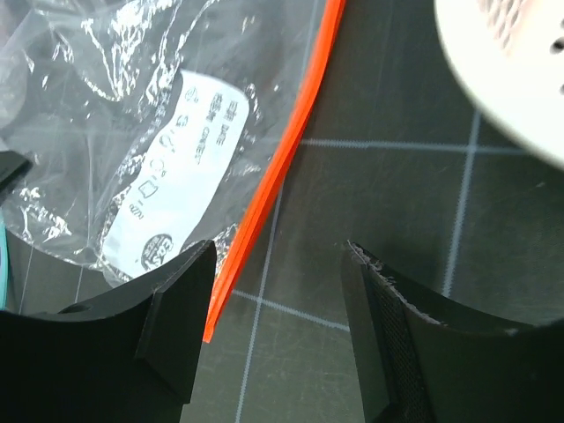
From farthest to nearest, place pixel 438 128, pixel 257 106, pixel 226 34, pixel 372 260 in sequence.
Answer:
pixel 226 34, pixel 257 106, pixel 438 128, pixel 372 260

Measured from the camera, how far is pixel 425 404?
7.1 centimetres

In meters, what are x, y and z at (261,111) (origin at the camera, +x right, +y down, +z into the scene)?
(-0.016, -0.071, 0.245)

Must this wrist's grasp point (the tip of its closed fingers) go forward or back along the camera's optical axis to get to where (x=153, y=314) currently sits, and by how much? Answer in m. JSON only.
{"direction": "back", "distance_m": 0.072}

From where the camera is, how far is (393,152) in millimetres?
195

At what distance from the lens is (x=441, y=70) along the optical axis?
0.187 meters

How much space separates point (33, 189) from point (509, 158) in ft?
0.946

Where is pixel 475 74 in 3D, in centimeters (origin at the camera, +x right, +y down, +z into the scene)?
(5.7, -4.0, 10.1)

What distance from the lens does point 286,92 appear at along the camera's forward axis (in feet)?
0.775

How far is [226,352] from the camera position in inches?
9.36

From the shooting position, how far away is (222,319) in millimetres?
242

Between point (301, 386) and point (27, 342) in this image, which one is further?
point (301, 386)

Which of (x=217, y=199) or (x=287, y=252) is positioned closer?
(x=287, y=252)

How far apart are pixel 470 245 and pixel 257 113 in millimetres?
161

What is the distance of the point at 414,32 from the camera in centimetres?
19.7

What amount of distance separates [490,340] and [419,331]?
24 millimetres

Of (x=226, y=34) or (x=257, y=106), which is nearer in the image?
(x=257, y=106)

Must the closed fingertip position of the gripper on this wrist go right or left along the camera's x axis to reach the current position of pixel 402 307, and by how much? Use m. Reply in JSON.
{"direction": "right", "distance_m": 0.031}

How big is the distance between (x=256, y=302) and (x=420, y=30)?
0.635 feet

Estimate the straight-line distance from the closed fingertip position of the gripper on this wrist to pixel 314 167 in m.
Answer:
0.086

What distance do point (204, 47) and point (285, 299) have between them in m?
0.210

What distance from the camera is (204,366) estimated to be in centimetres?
24.6

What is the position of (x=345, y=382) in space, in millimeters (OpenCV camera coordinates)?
(35, 97, 194)

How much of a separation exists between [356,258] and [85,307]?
8.6 cm

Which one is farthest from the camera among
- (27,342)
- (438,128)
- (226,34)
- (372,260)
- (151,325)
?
(226,34)

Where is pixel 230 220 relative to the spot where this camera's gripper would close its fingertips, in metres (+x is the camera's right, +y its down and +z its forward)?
(-0.035, -0.011, 0.095)

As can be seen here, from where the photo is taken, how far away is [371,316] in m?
0.104
